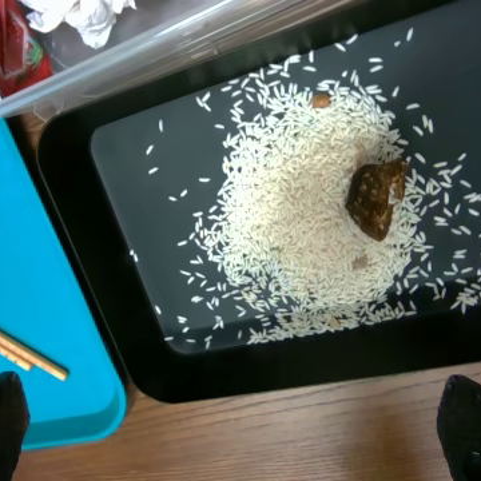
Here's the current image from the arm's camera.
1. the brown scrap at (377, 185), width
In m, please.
about 0.023m
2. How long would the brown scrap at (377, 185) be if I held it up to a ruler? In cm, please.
about 3.6cm
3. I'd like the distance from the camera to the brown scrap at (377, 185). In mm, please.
about 217mm
